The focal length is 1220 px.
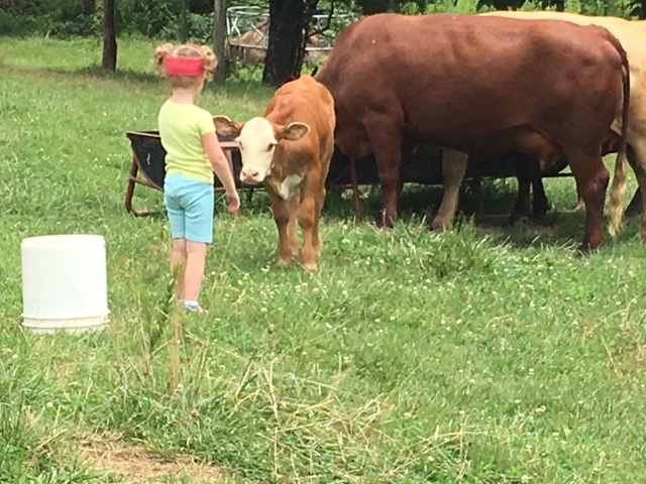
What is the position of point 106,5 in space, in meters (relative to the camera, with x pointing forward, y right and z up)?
(24.83, -4.40, 4.81)

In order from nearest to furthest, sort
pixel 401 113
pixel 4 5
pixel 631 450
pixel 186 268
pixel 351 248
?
pixel 631 450 → pixel 186 268 → pixel 351 248 → pixel 401 113 → pixel 4 5

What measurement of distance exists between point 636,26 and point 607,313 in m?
4.90

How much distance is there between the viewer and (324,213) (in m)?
11.7

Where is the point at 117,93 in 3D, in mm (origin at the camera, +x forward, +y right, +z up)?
(19203, -3227, 2339)

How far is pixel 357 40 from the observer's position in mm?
11664

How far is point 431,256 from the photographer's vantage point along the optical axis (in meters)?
8.84

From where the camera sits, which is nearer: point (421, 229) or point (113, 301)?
point (113, 301)

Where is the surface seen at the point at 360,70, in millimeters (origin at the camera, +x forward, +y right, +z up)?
(11445, 354, 1612)

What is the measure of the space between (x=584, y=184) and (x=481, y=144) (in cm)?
101

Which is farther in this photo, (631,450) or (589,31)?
(589,31)

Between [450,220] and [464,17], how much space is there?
6.34ft

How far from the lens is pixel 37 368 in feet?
17.5

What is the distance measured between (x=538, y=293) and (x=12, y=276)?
3.55m

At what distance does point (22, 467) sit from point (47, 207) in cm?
673

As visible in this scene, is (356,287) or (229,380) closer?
(229,380)

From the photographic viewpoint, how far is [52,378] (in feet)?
17.1

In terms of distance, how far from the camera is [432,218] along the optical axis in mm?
12281

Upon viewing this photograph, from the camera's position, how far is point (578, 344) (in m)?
7.29

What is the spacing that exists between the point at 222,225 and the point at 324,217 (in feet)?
4.81

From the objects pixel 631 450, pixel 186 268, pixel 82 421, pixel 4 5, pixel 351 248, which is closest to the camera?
pixel 82 421

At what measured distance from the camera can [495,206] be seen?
1327 centimetres

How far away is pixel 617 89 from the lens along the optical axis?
10914 millimetres
